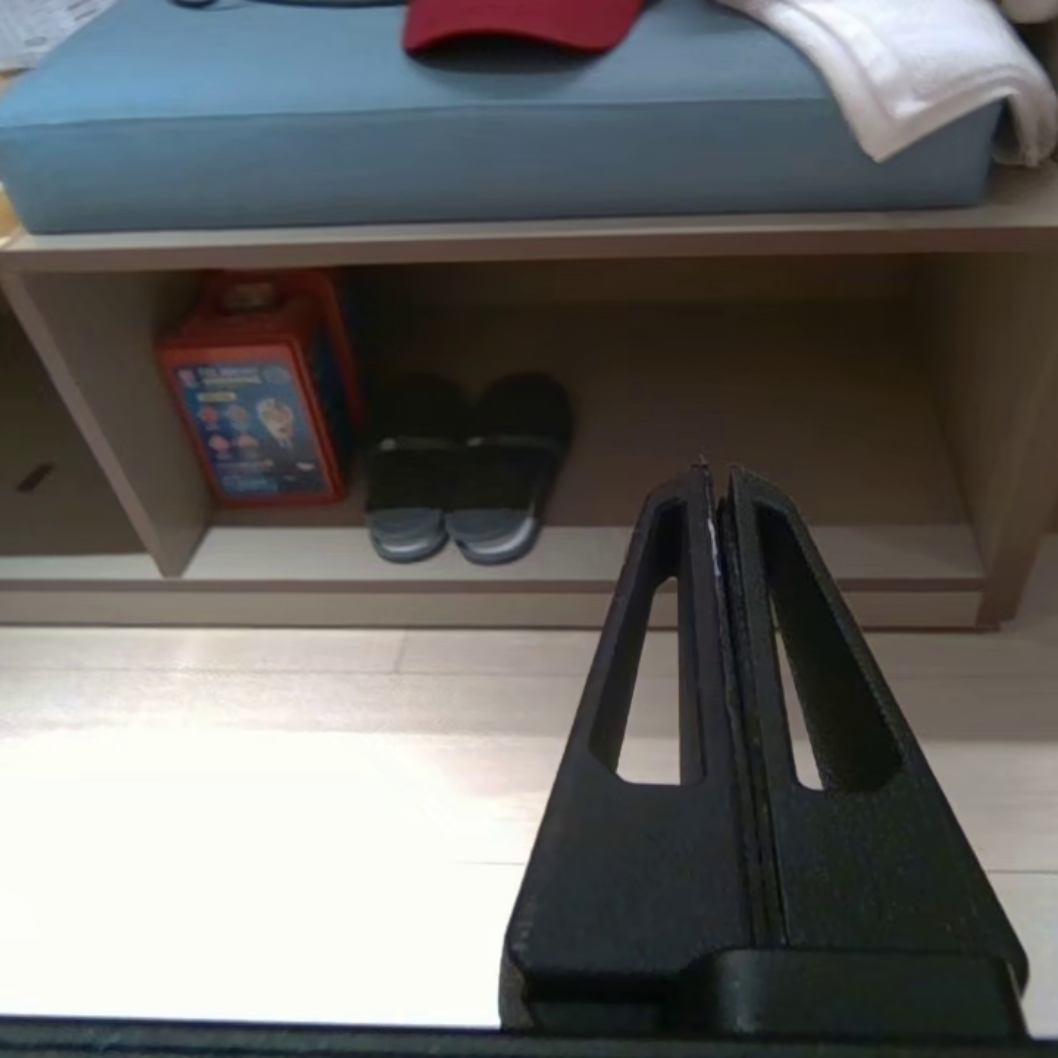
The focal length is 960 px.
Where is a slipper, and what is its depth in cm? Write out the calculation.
Position in the image: (520, 416)
Endpoints: (464, 458), (554, 480)
Size in pixels = √((554 - 464)² + (480 - 458)²) = 93 px
Actual size ≈ 9.7 cm
Distance = focal length · actual size / size in pixels = 960 · 9.7 / 93 = 100.1 cm
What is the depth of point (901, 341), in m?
1.170
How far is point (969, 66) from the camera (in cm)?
61.4
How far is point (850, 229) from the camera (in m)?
0.664
